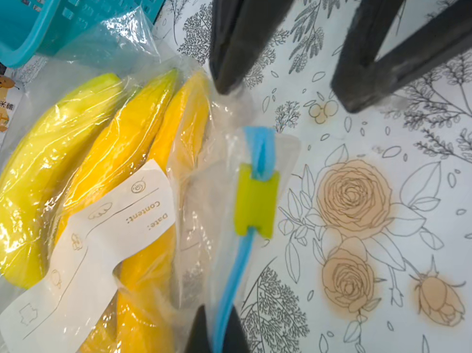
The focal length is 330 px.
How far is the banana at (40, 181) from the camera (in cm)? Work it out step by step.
Real size ≈ 12.9 cm
Edges: (1, 273), (83, 84)
Apparent size = sqrt((83 - 1)^2 + (273 - 84)^2) = 206 px
Distance from the camera = focal length * real size / apparent size = 330 * 12.9 / 206 = 20.7 cm
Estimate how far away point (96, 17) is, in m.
0.27
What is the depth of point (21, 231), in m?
0.22
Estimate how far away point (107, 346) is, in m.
0.17
